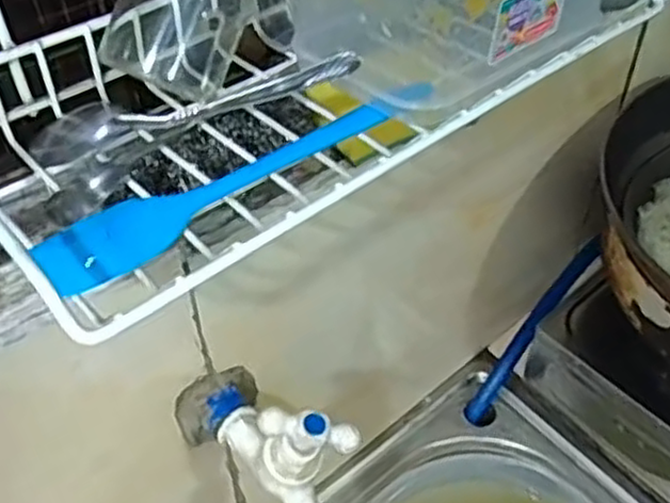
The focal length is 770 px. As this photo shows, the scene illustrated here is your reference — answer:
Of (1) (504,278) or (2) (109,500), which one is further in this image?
(1) (504,278)

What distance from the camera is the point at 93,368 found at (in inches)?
15.75

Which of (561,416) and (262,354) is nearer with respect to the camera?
(262,354)

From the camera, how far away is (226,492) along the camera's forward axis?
1.945 feet

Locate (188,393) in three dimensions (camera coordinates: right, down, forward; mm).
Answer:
(-89, 87, 484)

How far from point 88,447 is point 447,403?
15.69 inches

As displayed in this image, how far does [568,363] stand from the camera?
66.7cm

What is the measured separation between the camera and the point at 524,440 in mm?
736

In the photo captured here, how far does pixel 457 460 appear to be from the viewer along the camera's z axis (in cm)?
68.0

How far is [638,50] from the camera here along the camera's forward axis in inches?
25.27

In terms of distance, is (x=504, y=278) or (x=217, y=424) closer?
(x=217, y=424)

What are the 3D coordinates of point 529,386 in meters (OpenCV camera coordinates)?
(0.190, 0.131, 0.746)

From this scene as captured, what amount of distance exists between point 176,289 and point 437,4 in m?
0.168

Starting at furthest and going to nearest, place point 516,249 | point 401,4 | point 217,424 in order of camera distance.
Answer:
1. point 516,249
2. point 217,424
3. point 401,4

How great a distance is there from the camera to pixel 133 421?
1.503ft

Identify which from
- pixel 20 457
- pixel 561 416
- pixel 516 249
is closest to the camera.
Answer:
pixel 20 457

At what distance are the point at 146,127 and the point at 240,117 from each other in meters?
0.052

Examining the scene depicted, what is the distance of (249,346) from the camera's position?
506 millimetres

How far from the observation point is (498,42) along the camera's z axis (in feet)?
1.202

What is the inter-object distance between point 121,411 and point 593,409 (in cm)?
42.1

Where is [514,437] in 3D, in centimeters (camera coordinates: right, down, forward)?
(17.4, 17.8, 73.9)

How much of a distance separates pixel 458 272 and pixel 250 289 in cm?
24.2

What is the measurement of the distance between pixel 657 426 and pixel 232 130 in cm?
42.9
